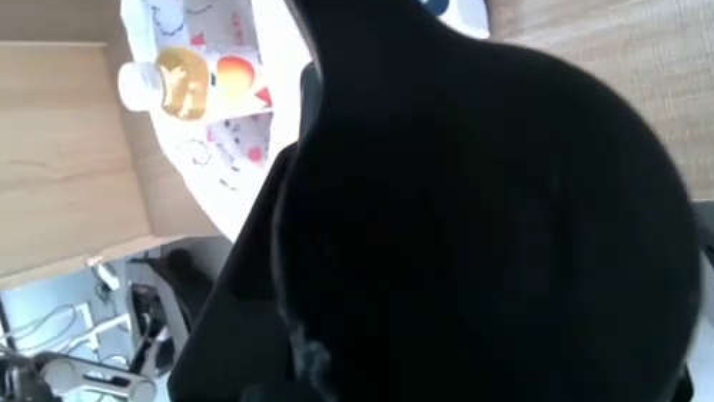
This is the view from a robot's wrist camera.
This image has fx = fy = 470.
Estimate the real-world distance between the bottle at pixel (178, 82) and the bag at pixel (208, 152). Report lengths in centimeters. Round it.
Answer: 10 cm
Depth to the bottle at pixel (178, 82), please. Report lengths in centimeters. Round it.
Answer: 38 cm
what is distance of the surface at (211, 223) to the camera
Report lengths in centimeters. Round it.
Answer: 67 cm
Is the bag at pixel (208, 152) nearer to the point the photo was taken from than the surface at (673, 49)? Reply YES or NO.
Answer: NO
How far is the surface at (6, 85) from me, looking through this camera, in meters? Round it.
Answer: 0.63 m
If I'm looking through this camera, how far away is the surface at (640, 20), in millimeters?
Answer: 302 mm
